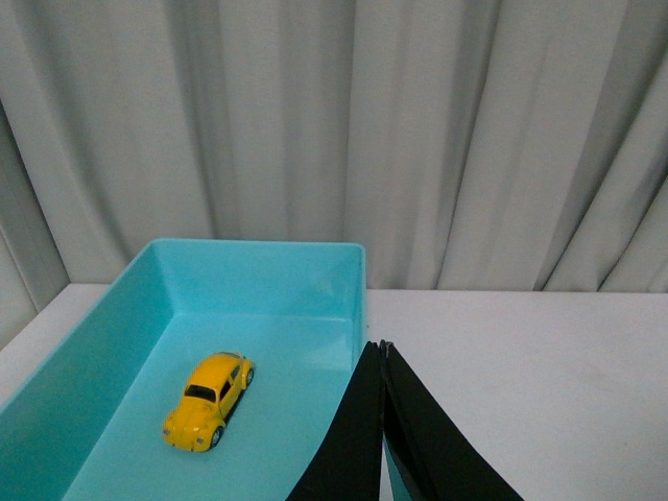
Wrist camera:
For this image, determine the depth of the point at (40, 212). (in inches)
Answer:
19.9 inches
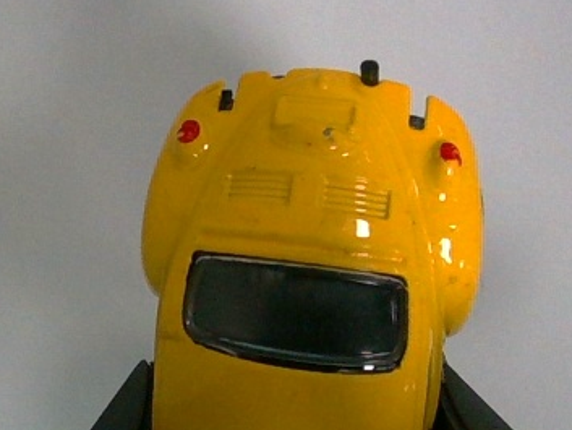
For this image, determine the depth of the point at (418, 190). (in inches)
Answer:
3.3 inches
